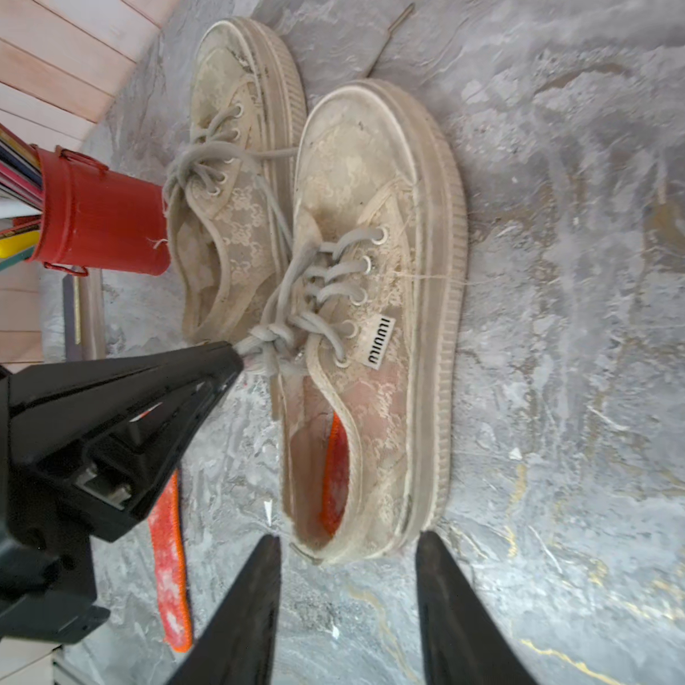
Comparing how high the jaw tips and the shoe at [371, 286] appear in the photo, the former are lower.
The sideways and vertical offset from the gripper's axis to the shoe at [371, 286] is 0.8 cm right and 2.3 cm up.
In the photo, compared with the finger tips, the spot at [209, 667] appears lower.
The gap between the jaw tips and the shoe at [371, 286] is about 12.3 cm.
